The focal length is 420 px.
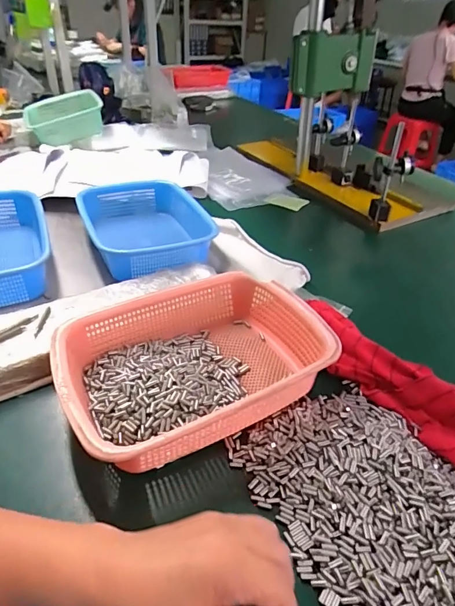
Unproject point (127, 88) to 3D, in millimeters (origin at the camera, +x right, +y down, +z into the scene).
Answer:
(-391, -838, 1629)

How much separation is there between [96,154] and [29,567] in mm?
994

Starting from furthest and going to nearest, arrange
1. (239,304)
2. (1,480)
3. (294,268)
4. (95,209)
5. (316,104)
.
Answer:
(316,104) > (95,209) > (294,268) > (239,304) > (1,480)

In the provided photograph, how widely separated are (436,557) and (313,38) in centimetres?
95.1

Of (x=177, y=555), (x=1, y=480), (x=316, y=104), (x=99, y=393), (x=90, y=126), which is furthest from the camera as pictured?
(x=90, y=126)

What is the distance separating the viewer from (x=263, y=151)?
4.347 feet

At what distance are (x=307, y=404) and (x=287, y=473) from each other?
94 mm

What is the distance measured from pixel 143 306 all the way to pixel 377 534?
1.161 ft

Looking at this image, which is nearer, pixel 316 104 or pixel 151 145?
pixel 316 104

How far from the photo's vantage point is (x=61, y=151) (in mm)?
1027

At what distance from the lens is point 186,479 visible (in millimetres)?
420

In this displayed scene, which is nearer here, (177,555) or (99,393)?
(177,555)

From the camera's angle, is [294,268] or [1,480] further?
[294,268]

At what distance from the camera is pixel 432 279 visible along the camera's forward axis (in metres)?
0.97

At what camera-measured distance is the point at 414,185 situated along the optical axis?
3.409ft

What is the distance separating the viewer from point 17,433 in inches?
17.67

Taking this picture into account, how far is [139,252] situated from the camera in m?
0.64

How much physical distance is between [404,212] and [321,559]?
77.7cm

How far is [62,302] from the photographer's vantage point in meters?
0.57

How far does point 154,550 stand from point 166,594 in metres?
0.03

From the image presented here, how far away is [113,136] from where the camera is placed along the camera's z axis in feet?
4.21

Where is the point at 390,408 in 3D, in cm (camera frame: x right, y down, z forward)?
(19.0, 12.3, 48.8)

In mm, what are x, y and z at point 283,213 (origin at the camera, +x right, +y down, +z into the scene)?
(130, -206, 964)
